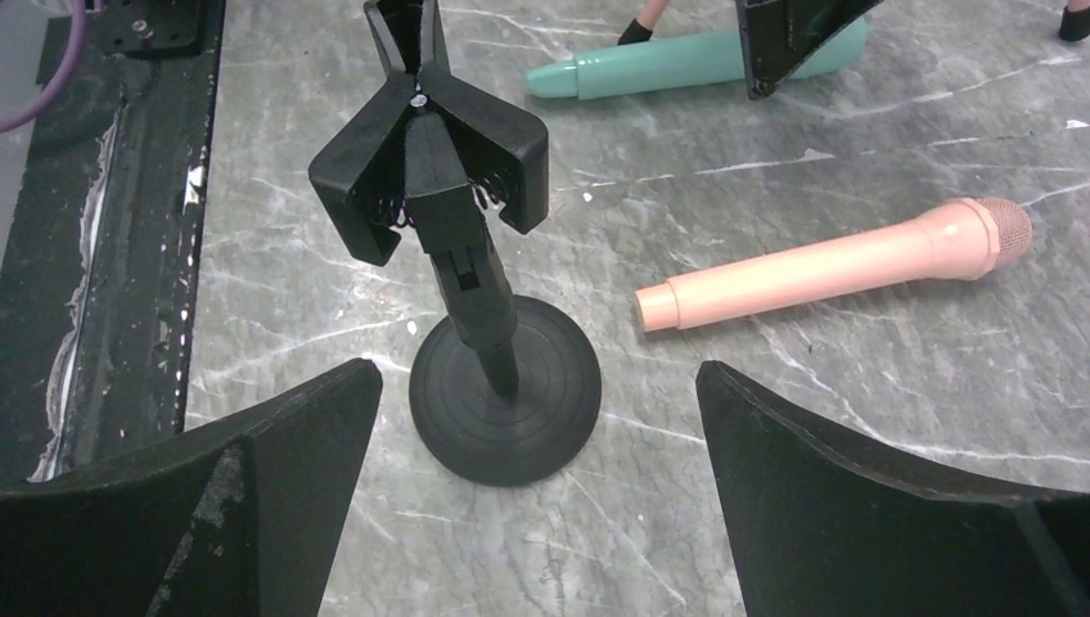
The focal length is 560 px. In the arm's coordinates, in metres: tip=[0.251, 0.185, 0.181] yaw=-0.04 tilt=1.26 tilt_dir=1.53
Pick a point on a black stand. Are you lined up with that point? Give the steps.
Black stand: at (437, 153)
Spot straight below the gripper: (543, 455)
Error right in the image: about -0.021 m
Error up in the image: about 0.037 m
Image right, in the arm's axes = (cos(yaw), sin(yaw)) = (cos(-0.04), sin(-0.04)) = (0.999, -0.040)
Image up, in the arm's axes = (-sin(yaw), cos(yaw)) = (0.040, 0.999)
Move = error right * image right + error up * image up = -0.021 * (0.999, -0.040) + 0.037 * (0.040, 0.999) = (-0.019, 0.038) m
New position = tip + move = (0.251, 0.185) + (-0.019, 0.038) = (0.232, 0.223) m
Length of the move = sqrt((-0.019)^2 + 0.038^2) = 0.042 m
Lined up (within 0.02 m)? 0.042 >= 0.02, so no
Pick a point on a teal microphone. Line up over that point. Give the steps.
Teal microphone: at (698, 58)
Spot straight below the gripper: (543, 455)
Error right in the image: about 0.102 m
Error up in the image: about 0.260 m
Image right, in the arm's axes = (cos(yaw), sin(yaw)) = (cos(-0.04), sin(-0.04)) = (0.999, -0.040)
Image up, in the arm's axes = (-sin(yaw), cos(yaw)) = (0.040, 0.999)
Move = error right * image right + error up * image up = 0.102 * (0.999, -0.040) + 0.260 * (0.040, 0.999) = (0.112, 0.256) m
New position = tip + move = (0.251, 0.185) + (0.112, 0.256) = (0.363, 0.441) m
Length of the move = sqrt(0.112^2 + 0.256^2) = 0.279 m
Lined up already (within 0.02 m)? 0.279 >= 0.02, so no
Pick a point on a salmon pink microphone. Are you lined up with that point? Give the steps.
Salmon pink microphone: at (967, 237)
Spot straight below the gripper: (543, 455)
Error right in the image: about 0.241 m
Error up in the image: about 0.119 m
Image right, in the arm's axes = (cos(yaw), sin(yaw)) = (cos(-0.04), sin(-0.04)) = (0.999, -0.040)
Image up, in the arm's axes = (-sin(yaw), cos(yaw)) = (0.040, 0.999)
Move = error right * image right + error up * image up = 0.241 * (0.999, -0.040) + 0.119 * (0.040, 0.999) = (0.246, 0.109) m
New position = tip + move = (0.251, 0.185) + (0.246, 0.109) = (0.497, 0.294) m
Length of the move = sqrt(0.246^2 + 0.109^2) = 0.269 m
Lined up (within 0.02 m)? 0.269 >= 0.02, so no
